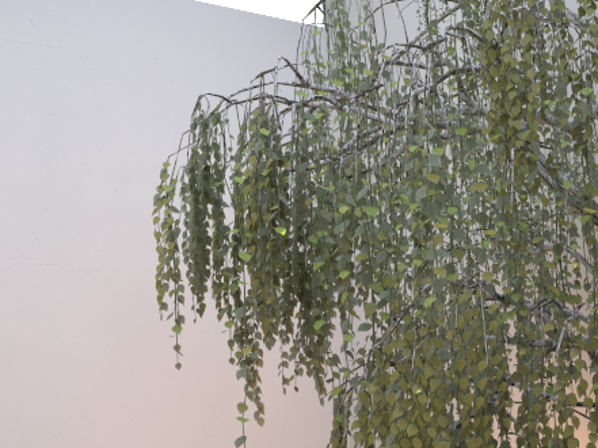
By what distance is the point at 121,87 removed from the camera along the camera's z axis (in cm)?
500

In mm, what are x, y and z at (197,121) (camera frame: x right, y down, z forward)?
(-241, -239, 2867)

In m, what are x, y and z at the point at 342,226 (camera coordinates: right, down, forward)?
(0.09, 0.01, 2.45)

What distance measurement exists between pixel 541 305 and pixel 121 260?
290cm

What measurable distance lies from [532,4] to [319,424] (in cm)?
310

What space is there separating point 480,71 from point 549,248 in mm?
892

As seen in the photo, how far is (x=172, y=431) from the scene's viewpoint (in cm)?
475

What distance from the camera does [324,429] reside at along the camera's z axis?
5085 millimetres

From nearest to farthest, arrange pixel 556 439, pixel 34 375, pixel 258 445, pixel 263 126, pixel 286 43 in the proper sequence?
pixel 556 439
pixel 263 126
pixel 34 375
pixel 258 445
pixel 286 43

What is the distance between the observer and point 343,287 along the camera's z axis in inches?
96.2

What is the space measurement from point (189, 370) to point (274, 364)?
1.28 feet

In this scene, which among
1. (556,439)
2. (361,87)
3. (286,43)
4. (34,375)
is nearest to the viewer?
(556,439)

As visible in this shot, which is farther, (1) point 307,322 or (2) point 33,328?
(2) point 33,328

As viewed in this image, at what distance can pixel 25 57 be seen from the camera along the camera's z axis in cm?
483

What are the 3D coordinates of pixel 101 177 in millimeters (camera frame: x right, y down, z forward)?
(-779, -171, 4865)

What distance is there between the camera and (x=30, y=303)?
4606 mm

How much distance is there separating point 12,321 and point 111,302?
38cm

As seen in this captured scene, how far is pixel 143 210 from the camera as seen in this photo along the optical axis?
492 centimetres

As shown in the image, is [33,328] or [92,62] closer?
[33,328]

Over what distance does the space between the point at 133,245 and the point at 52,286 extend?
0.37 m

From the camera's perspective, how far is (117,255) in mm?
4817

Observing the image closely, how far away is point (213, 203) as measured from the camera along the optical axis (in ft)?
9.36
